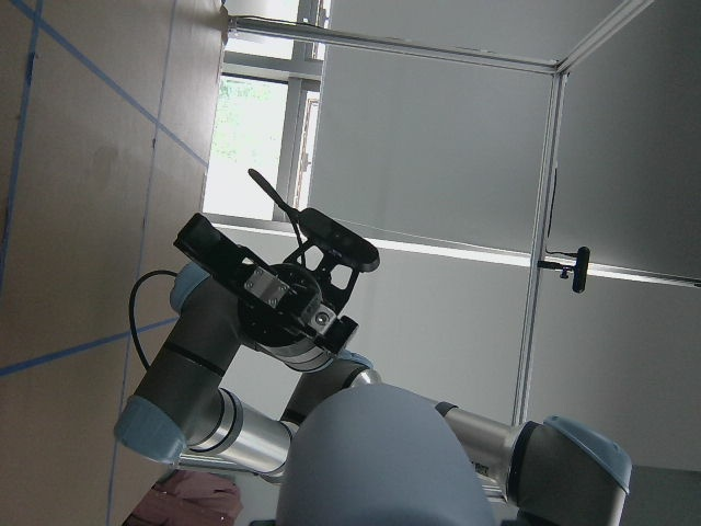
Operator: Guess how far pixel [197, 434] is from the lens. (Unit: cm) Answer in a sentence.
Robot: Along the camera's viewing axis, pixel [197, 434] is 53.6 cm out.
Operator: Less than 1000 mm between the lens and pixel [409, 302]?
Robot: no
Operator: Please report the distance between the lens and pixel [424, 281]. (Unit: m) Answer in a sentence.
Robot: Measured from the camera, pixel [424, 281] is 2.518 m away.
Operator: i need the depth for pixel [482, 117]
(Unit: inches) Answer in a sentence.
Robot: From the viewpoint of this photo, pixel [482, 117] is 98.3 in away.
